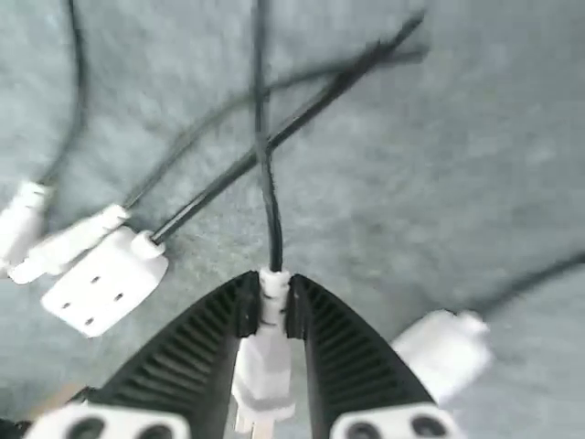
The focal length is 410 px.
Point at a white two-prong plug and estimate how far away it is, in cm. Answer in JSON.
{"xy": [122, 270], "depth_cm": 16.5}
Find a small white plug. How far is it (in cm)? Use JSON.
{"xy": [53, 255], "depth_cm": 16.2}
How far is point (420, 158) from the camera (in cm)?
15.3
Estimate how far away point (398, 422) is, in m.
0.074
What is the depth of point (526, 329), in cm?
19.0
